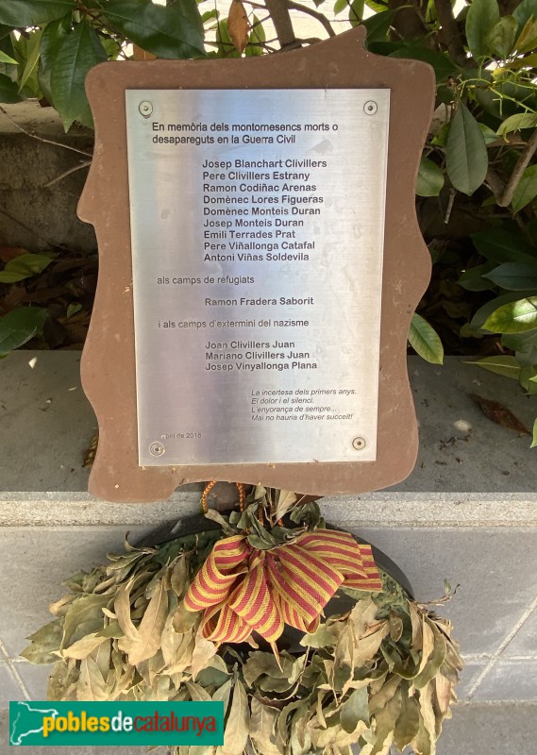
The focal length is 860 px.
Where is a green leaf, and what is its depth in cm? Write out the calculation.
Location: (75, 74)
Endpoints: (66, 130), (83, 21)
Apparent size = √((83 - 66)² + (130 - 21)²) = 110 px
Physical size ≈ 9.8 cm
Depth = focal length · physical size / apparent size = 860 · 9.8 / 110 = 76.6 cm
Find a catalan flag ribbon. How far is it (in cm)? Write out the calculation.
Location: (276, 584)
Endpoints: (186, 607), (373, 560)
Apparent size = √((373 - 186)² + (607 - 560)²) = 193 px
Physical size ≈ 20.3 cm
Depth = focal length · physical size / apparent size = 860 · 20.3 / 193 = 90.5 cm
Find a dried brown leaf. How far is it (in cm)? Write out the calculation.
Location: (499, 414)
Endpoints: (469, 394), (530, 434)
Apparent size = √((530 - 469)² + (434 - 394)²) = 73 px
Physical size ≈ 9.0 cm
Depth = focal length · physical size / apparent size = 860 · 9.0 / 73 = 106.0 cm
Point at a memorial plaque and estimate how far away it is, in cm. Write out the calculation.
Location: (256, 270)
Endpoints: (233, 481), (278, 55)
Apparent size = √((278 - 233)² + (481 - 55)²) = 428 px
Physical size ≈ 39.9 cm
Depth = focal length · physical size / apparent size = 860 · 39.9 / 428 = 80.2 cm
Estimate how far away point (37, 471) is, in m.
0.974
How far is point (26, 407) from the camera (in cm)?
104.6
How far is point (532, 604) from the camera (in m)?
1.186
